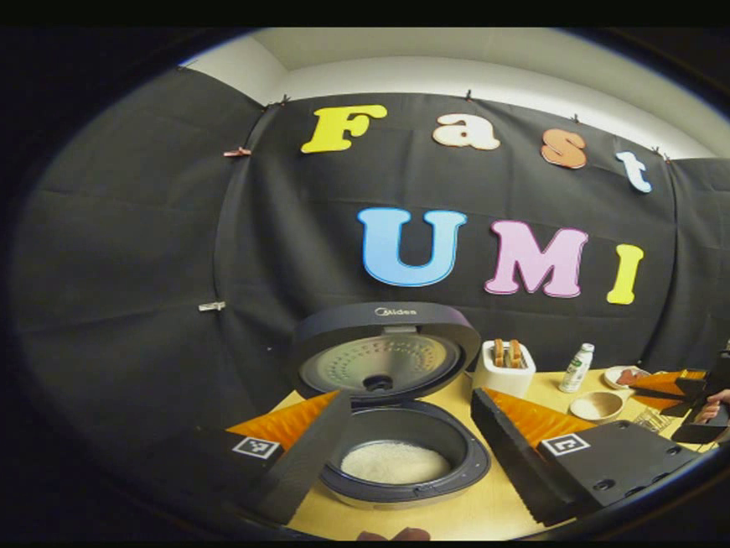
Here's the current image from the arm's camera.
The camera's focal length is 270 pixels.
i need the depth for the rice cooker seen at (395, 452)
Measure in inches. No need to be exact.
15 in, roughly.

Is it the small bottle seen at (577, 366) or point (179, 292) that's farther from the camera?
The farther one is point (179, 292).

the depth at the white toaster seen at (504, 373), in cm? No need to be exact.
It's roughly 52 cm from the lens.

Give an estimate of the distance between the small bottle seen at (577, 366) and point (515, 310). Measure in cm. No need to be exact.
Best guess: 31 cm.

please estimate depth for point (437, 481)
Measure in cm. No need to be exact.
Roughly 21 cm from the viewpoint.

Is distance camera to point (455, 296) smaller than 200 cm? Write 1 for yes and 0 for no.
1

